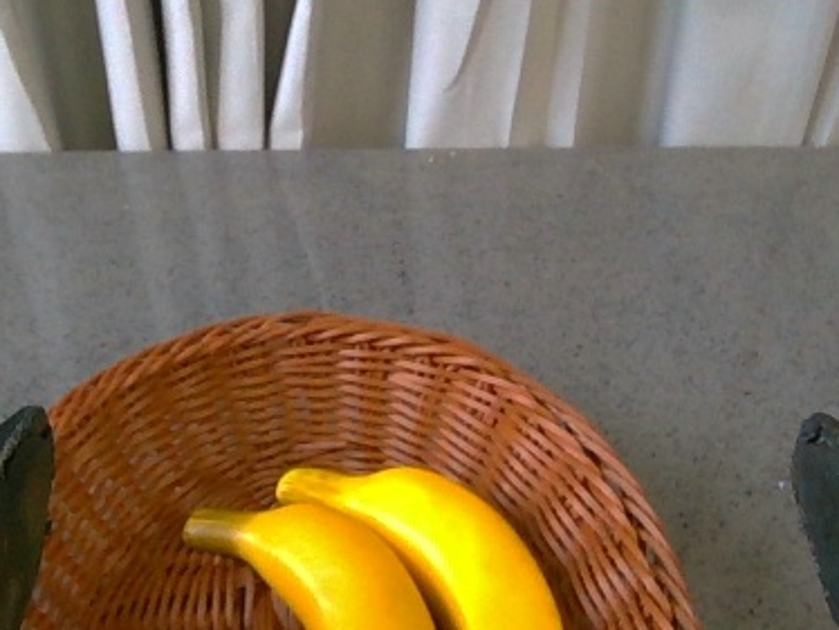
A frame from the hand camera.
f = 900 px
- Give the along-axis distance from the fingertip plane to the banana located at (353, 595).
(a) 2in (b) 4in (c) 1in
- b
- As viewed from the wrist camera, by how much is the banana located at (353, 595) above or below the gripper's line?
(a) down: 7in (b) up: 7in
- a
